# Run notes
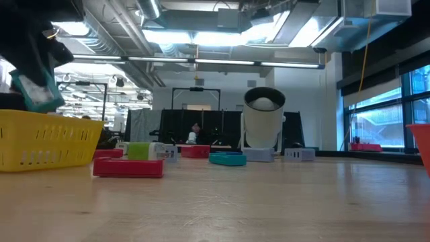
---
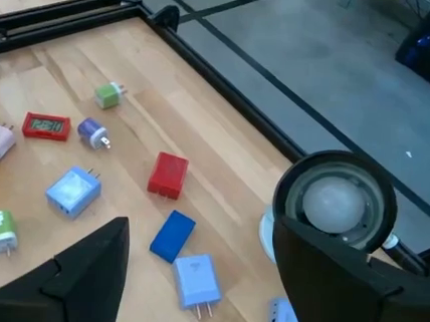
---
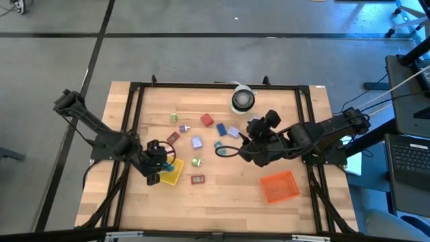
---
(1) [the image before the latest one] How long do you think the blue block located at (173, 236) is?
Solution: 6.4 cm
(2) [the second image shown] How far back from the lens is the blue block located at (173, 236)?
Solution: 41.6 cm
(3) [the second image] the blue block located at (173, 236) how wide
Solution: 3.6 cm
